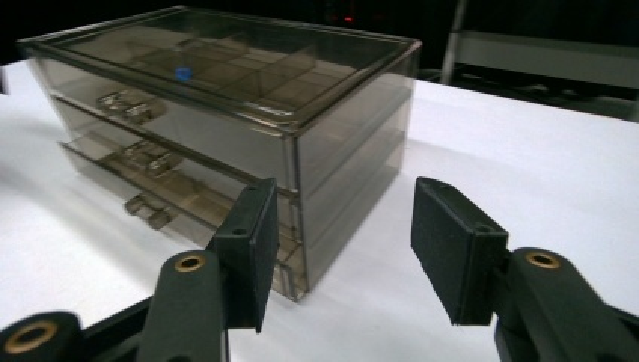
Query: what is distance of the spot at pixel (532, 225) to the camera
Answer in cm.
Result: About 21.9 cm
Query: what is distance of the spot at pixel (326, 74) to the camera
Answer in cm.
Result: About 24.7 cm
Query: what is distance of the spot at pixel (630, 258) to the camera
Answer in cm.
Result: About 19.7 cm
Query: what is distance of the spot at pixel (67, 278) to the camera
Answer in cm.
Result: About 19.7 cm
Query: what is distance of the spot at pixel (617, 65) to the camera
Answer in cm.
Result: About 129.2 cm
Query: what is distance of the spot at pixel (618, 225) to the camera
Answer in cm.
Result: About 21.7 cm
